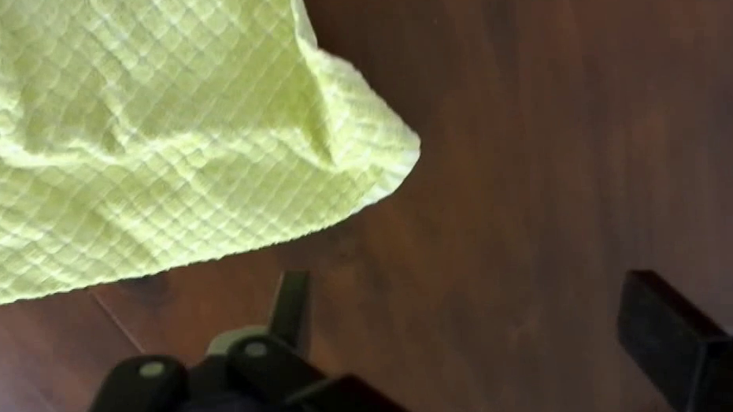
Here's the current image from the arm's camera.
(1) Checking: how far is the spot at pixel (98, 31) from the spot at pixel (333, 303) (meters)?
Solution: 0.213 meters
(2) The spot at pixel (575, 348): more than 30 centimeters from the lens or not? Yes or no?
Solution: yes
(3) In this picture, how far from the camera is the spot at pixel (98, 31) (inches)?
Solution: 9.2 inches
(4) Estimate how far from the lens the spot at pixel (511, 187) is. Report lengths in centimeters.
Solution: 37.0 centimeters
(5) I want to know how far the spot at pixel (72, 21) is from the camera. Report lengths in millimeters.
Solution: 225 millimeters
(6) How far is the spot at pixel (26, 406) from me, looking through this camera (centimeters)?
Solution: 34.6 centimeters
